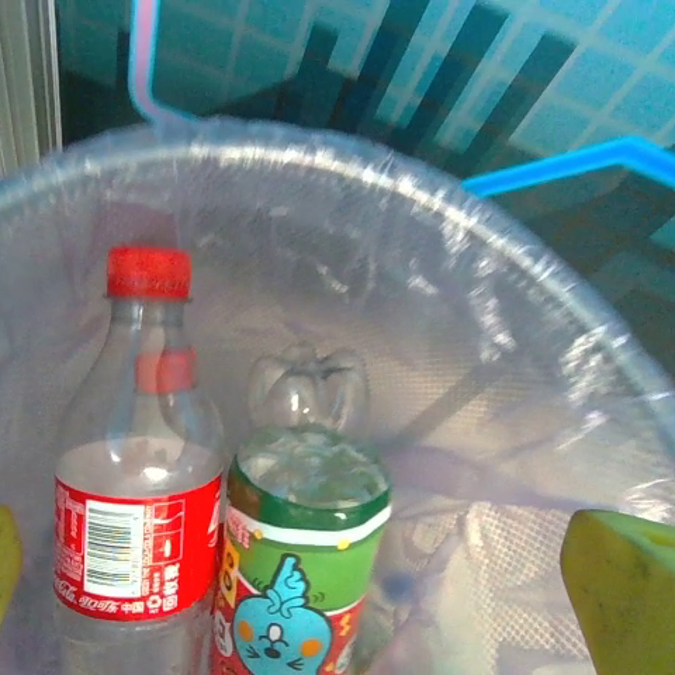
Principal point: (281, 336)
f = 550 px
What is the 3D position of the red-capped bottle relative to the camera, given as x, y, z in cm with axes x right, y forward, z up?

(-4.6, 18.3, -4.3)

